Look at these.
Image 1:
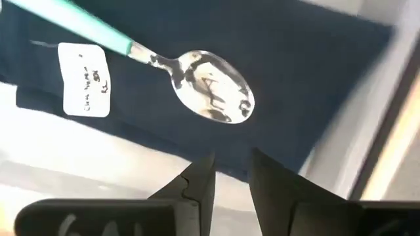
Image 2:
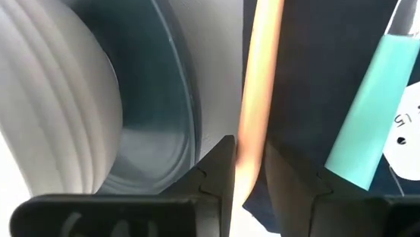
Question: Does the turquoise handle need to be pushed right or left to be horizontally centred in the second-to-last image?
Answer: Right

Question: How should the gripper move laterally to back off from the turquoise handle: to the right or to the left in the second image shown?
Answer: Left

